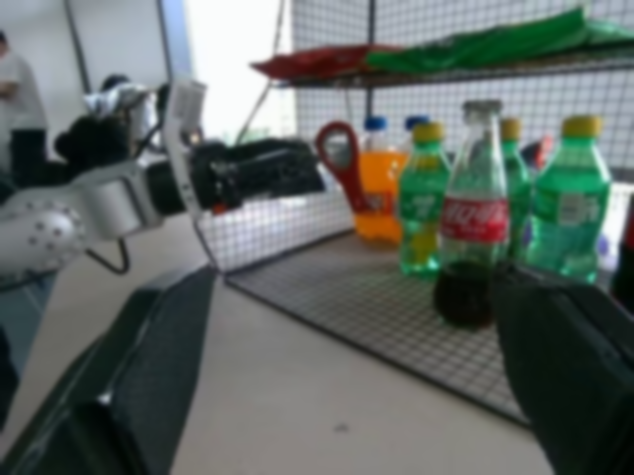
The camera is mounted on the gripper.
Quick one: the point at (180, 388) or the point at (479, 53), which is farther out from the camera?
the point at (479, 53)
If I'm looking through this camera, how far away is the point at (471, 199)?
300 mm
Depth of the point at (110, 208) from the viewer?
305 mm
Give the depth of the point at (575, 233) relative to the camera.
339 mm
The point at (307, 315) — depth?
350 mm
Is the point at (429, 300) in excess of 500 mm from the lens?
nope
